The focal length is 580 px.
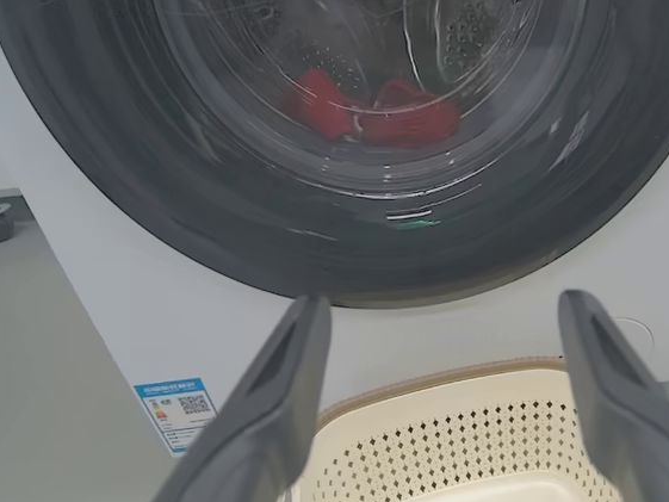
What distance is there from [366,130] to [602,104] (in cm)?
18.7

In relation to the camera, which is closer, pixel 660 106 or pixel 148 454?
pixel 660 106

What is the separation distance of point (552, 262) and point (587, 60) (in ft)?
0.573

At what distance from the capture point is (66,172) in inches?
18.02

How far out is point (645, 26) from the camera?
0.352 metres

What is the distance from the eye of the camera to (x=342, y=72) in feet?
1.520

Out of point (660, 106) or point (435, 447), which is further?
point (435, 447)

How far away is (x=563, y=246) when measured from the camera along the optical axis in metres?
0.430

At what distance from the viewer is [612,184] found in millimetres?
399

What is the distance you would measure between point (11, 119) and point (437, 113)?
0.305 metres

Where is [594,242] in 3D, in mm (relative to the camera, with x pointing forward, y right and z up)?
(468, 221, 7)

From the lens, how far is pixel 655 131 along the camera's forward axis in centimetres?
37.6

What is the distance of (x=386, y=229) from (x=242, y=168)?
0.381ft

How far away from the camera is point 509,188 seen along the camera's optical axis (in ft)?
1.384

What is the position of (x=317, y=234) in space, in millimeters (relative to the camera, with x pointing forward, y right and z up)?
(451, -11, 13)

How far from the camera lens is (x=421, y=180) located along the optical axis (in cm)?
45.0

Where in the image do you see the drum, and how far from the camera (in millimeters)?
(482, 4), 419 millimeters
